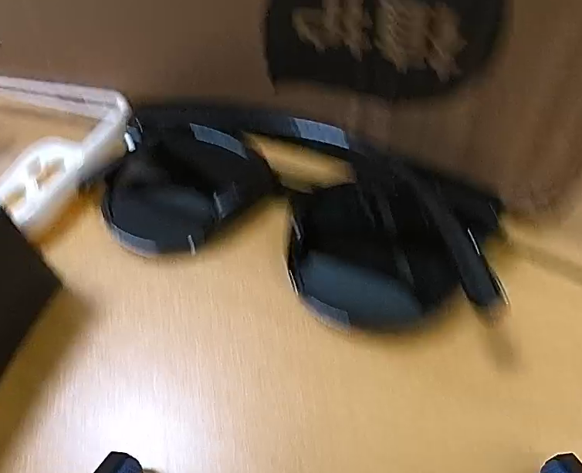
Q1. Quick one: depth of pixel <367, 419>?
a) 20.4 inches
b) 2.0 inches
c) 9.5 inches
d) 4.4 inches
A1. d)

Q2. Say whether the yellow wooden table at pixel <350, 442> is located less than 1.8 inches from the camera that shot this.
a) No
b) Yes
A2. a)

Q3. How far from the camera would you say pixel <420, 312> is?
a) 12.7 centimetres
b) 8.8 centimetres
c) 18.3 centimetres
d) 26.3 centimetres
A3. a)

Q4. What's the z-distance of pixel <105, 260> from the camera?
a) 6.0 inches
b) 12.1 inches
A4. a)

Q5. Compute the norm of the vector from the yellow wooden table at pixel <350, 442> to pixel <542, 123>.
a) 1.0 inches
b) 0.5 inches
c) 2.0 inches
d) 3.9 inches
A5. d)

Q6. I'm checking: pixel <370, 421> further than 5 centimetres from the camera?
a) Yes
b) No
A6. a)

